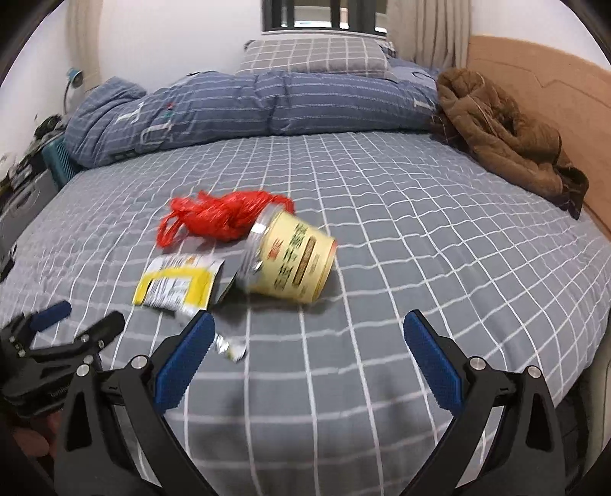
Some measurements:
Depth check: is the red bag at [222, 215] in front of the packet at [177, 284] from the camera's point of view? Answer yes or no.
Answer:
No
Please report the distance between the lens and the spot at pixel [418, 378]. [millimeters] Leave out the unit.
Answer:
161
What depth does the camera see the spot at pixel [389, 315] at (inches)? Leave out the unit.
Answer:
8
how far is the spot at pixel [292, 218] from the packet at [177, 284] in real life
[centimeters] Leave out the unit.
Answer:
14
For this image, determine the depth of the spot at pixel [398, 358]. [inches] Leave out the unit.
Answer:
7
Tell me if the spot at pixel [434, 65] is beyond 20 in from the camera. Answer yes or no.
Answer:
Yes
